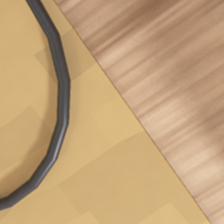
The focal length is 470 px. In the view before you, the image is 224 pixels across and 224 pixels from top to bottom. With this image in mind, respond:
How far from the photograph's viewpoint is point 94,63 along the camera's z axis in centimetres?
20.4

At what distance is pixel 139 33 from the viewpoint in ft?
0.652

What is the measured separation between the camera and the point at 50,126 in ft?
0.708

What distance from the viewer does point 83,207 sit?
8.95 inches

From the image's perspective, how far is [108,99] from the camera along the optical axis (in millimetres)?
208

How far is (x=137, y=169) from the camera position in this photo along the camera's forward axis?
217mm

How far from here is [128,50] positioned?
0.202 meters

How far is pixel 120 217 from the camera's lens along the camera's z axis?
0.227 meters
